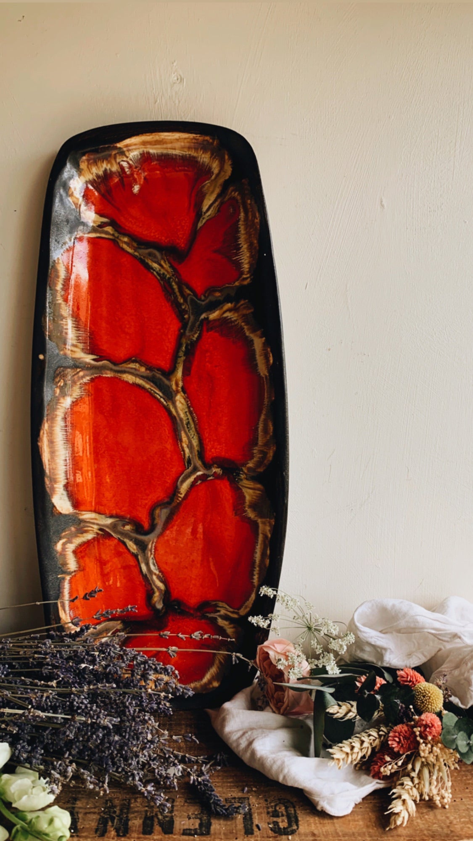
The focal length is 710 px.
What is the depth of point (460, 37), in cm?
49.3
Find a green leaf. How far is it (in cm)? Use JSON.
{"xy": [319, 721], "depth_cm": 45.9}
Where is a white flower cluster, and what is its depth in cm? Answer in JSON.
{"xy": [308, 633], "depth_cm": 53.5}
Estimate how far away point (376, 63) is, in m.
0.491
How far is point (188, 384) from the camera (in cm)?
50.2
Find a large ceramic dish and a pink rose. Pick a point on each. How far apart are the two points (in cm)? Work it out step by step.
Large ceramic dish: pixel (158, 392), depth ≈ 50.2 cm
Pink rose: pixel (281, 675), depth ≈ 47.9 cm
Gap across the image ≈ 21.1 cm
Depth gap = 50.2 - 47.9 = 2.3 cm
Distance = √(gap across the image² + depth gap²) = √(21.1² + 2.3²) = 21.2 cm
